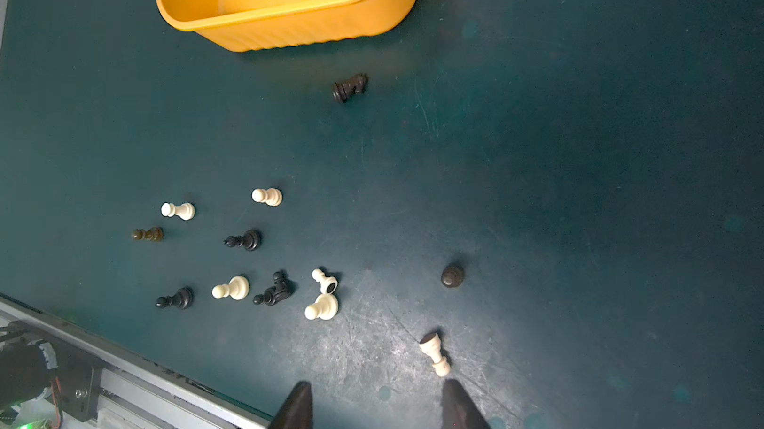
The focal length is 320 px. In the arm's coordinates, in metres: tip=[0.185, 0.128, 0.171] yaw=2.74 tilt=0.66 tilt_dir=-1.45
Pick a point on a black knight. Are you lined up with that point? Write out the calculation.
Black knight: at (348, 87)
Where the gripper would land if it went straight down: (443, 313)
Offset right in the picture ~ -0.078 m
Offset up in the picture ~ 0.180 m
Picture right, in the arm's axes = (cos(yaw), sin(yaw)) = (cos(2.74), sin(2.74)) = (-0.920, 0.391)
Picture up, in the arm's axes = (-sin(yaw), cos(yaw)) = (-0.391, -0.920)
Move = offset right * picture right + offset up * picture up = -0.078 * (-0.920, 0.391) + 0.180 * (-0.391, -0.920) = (0.001, -0.196) m
New position = tip + move = (0.185, 0.128) + (0.001, -0.196) = (0.186, -0.068) m
Distance to move = sqrt(0.001**2 + (-0.196)**2) = 0.196 m
Lined up (within 0.02 m)? 0.196 >= 0.02, so no
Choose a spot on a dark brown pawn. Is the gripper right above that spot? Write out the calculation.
Dark brown pawn: at (453, 275)
Where the gripper would land if it went straight down: (443, 313)
Offset right in the picture ~ 0.010 m
Offset up in the picture ~ 0.028 m
Picture right, in the arm's axes = (cos(yaw), sin(yaw)) = (cos(2.74), sin(2.74)) = (-0.920, 0.391)
Picture up, in the arm's axes = (-sin(yaw), cos(yaw)) = (-0.391, -0.920)
Move = offset right * picture right + offset up * picture up = 0.010 * (-0.920, 0.391) + 0.028 * (-0.391, -0.920) = (-0.020, -0.022) m
New position = tip + move = (0.185, 0.128) + (-0.020, -0.022) = (0.165, 0.106) m
Distance to move = sqrt((-0.020)**2 + (-0.022)**2) = 0.030 m
Lined up (within 0.02 m)? 0.030 >= 0.02, so no
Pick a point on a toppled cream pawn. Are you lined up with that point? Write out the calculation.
Toppled cream pawn: at (432, 354)
Where the gripper would land if it went straight down: (443, 313)
Offset right in the picture ~ -0.008 m
Offset up in the picture ~ -0.028 m
Picture right, in the arm's axes = (cos(yaw), sin(yaw)) = (cos(2.74), sin(2.74)) = (-0.920, 0.391)
Picture up, in the arm's axes = (-sin(yaw), cos(yaw)) = (-0.391, -0.920)
Move = offset right * picture right + offset up * picture up = -0.008 * (-0.920, 0.391) + (-0.028) * (-0.391, -0.920) = (0.018, 0.023) m
New position = tip + move = (0.185, 0.128) + (0.018, 0.023) = (0.203, 0.151) m
Distance to move = sqrt(0.018**2 + 0.023**2) = 0.029 m
Lined up (within 0.02 m)? 0.029 >= 0.02, so no
